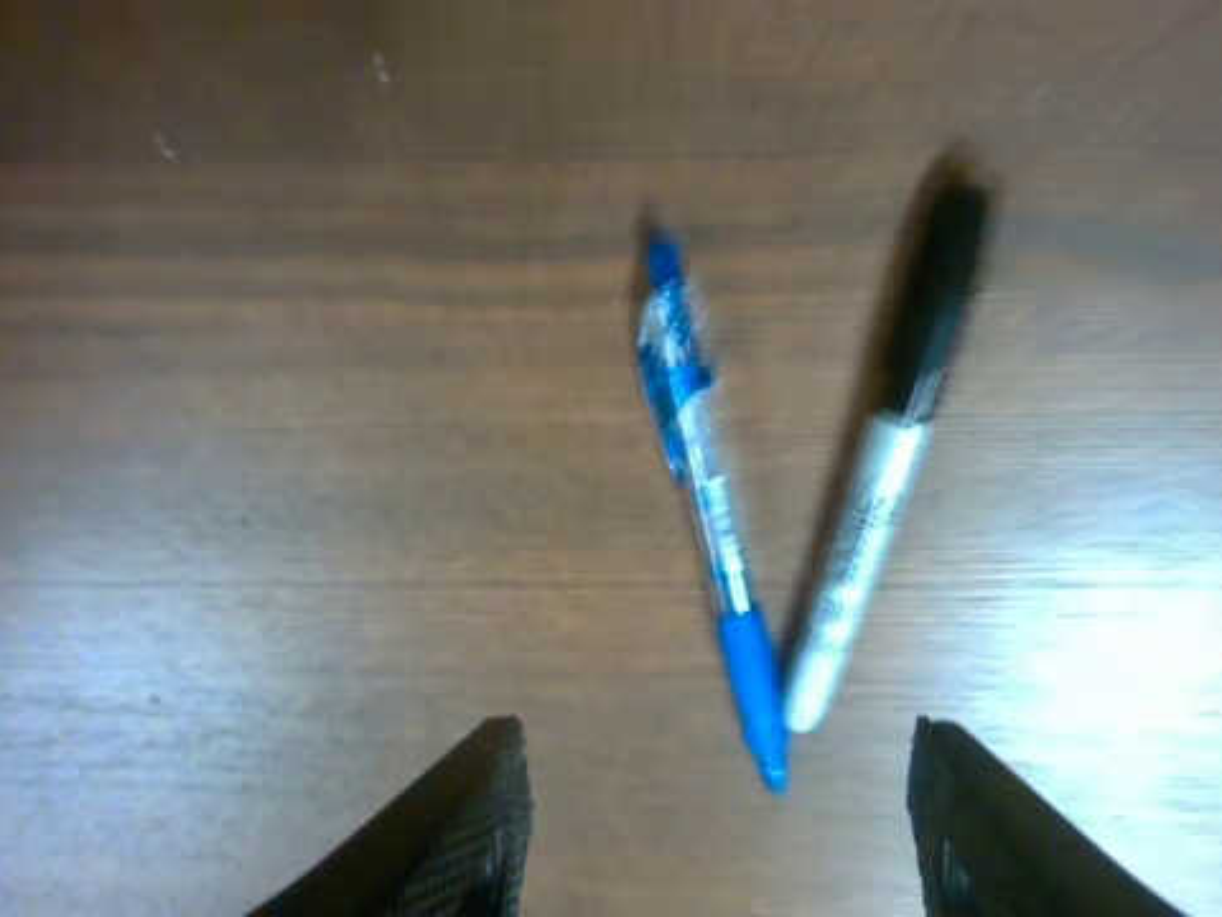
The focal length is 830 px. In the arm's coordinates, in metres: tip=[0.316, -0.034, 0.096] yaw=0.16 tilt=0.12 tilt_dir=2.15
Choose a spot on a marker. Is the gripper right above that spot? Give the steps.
Marker: pixel (938, 284)
Spot straight below the gripper: (746, 462)
Gap right in the image ≈ 0.039 m
Gap up in the image ≈ 0.043 m
Image right, in the arm's axes = (cos(yaw), sin(yaw)) = (cos(0.16), sin(0.16)) = (0.987, 0.159)
Image up, in the arm's axes = (-sin(yaw), cos(yaw)) = (-0.159, 0.987)
Move = gap right × image right + gap up × image up = 0.039 × (0.987, 0.159) + 0.043 × (-0.159, 0.987) = (0.032, 0.049) m
Target = tip + move = (0.316, -0.034) + (0.032, 0.049) = (0.348, 0.015) m
Length of the move = √(0.032² + 0.049²) = 0.059 m
Lined up (within 0.02 m)? 0.059 ≥ 0.02, so no
